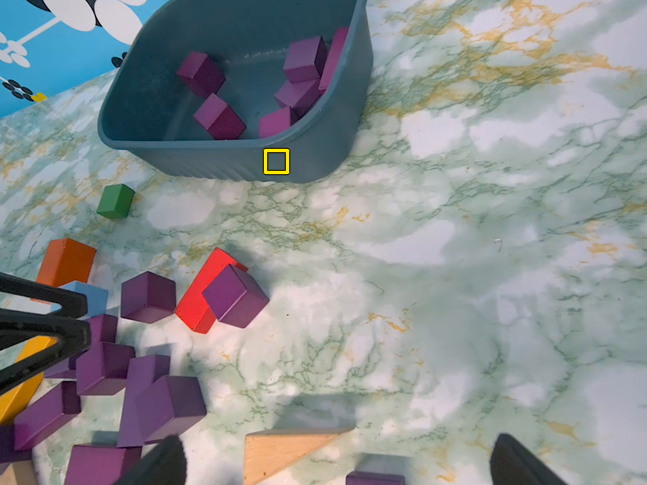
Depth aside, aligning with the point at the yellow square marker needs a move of 39 millimeters left and 52 millimeters up.
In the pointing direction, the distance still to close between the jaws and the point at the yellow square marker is 173 millimeters.
